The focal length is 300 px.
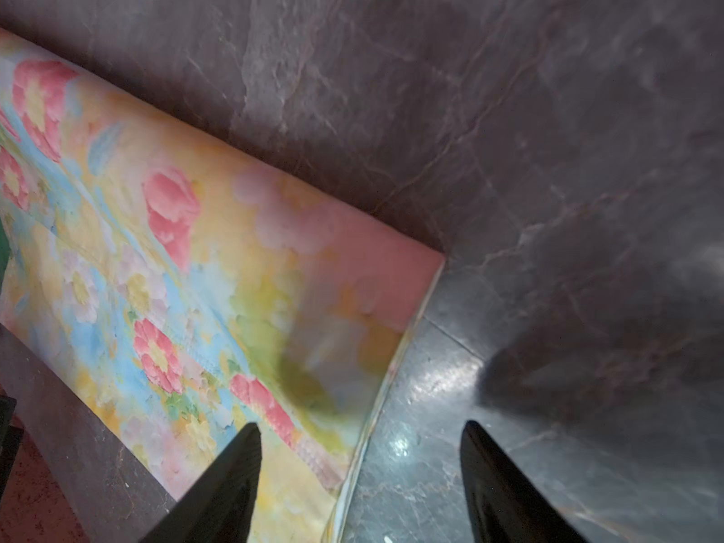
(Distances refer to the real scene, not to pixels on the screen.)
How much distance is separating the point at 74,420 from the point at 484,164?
49.0 centimetres

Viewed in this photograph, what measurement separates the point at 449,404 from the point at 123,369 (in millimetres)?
203

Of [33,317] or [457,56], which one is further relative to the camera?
[33,317]

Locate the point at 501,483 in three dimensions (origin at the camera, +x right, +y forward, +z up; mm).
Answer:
(31, 71, -45)

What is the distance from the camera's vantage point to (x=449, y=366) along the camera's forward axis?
0.107 meters

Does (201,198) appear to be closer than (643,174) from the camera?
No

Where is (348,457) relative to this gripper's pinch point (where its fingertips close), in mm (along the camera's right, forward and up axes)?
(-2, 6, -9)

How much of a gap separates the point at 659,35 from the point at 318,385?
4.42 inches

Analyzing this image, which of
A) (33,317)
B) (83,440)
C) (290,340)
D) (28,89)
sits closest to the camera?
(290,340)

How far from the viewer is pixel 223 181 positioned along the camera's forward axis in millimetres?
97

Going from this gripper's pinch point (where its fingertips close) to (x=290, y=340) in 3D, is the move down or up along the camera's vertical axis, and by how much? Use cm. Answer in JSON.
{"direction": "up", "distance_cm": 2.8}

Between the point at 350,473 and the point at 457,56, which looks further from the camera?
the point at 350,473

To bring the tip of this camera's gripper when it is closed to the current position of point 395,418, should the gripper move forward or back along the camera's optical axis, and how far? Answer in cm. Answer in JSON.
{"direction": "forward", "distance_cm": 2.9}

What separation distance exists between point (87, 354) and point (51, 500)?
57.4 centimetres

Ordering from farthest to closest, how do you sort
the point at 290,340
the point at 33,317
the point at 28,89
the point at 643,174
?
1. the point at 33,317
2. the point at 28,89
3. the point at 290,340
4. the point at 643,174

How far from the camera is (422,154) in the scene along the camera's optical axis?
9.1 cm

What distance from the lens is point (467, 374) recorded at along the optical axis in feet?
0.343

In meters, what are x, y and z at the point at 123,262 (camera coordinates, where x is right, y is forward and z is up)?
(-0.127, 0.160, 0.004)

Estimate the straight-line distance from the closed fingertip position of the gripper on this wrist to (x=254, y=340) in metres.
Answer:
0.043

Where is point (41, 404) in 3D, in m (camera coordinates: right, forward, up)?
(-0.435, 0.411, -0.169)

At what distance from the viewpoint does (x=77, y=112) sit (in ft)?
0.393

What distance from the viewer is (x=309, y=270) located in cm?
8.7

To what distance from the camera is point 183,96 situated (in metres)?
0.129

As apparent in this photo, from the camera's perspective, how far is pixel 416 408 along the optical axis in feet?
0.388

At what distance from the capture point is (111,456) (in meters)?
0.322

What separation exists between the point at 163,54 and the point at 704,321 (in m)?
0.201

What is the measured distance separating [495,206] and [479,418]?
0.068 meters
